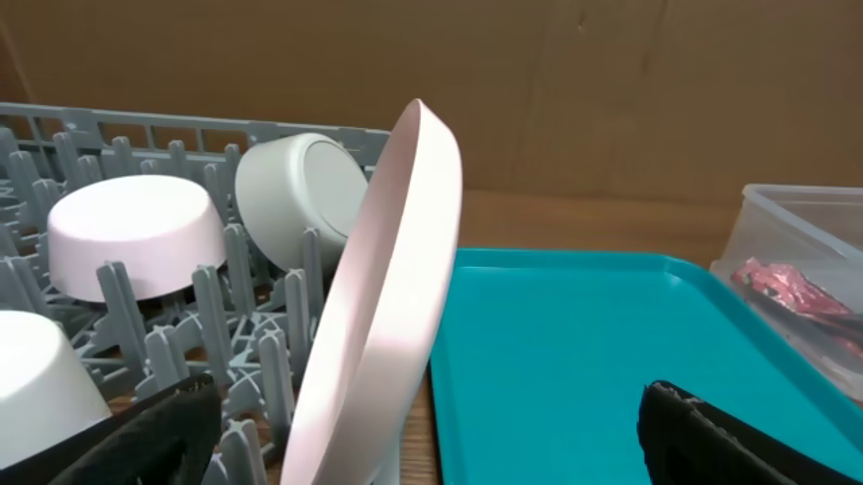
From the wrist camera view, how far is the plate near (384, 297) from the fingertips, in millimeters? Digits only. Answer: 32
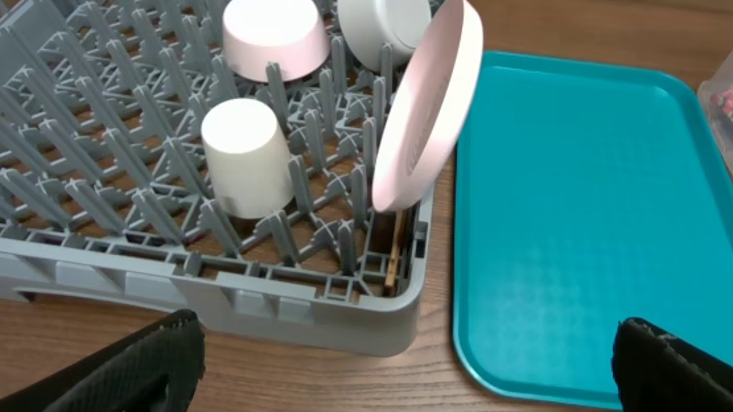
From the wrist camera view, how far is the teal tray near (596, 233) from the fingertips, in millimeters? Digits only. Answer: 388
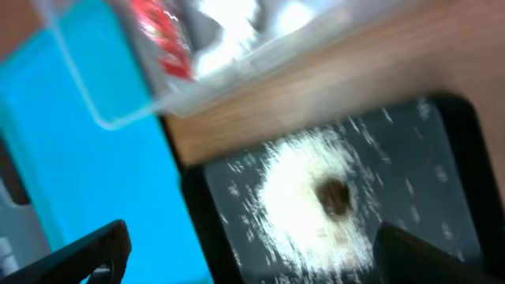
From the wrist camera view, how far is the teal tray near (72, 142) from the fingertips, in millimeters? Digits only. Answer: 401
